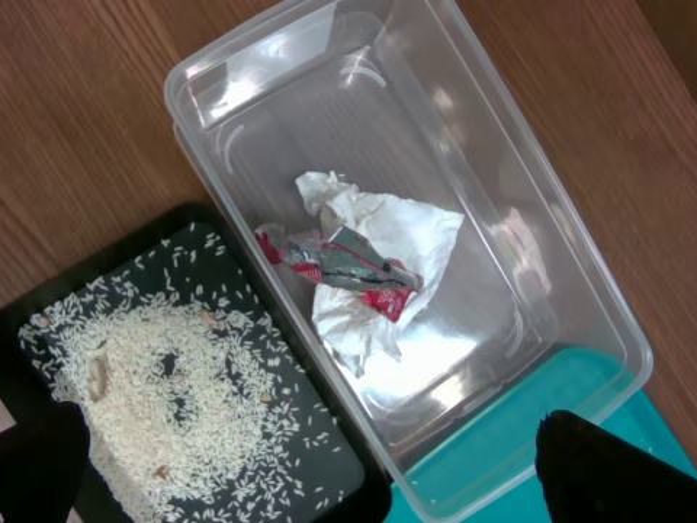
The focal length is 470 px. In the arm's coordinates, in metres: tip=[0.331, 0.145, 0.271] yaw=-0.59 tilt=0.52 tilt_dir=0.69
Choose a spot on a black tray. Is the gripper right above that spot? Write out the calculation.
Black tray: at (15, 376)
Where the gripper would land: (255, 320)
Error right in the image ≈ -0.171 m
Error up in the image ≈ -0.041 m
Image right, in the arm's axes = (cos(yaw), sin(yaw)) = (cos(-0.59), sin(-0.59)) = (0.831, -0.556)
Image up, in the arm's axes = (-sin(yaw), cos(yaw)) = (0.556, 0.831)
Move = error right × image right + error up × image up = -0.171 × (0.831, -0.556) + (-0.041) × (0.556, 0.831) = (-0.165, 0.061) m
Target = tip + move = (0.331, 0.145) + (-0.165, 0.061) = (0.166, 0.206) m
Distance to move = √((-0.165)² + 0.061²) = 0.176 m
Lined up (within 0.02 m)? 0.176 ≥ 0.02, so no
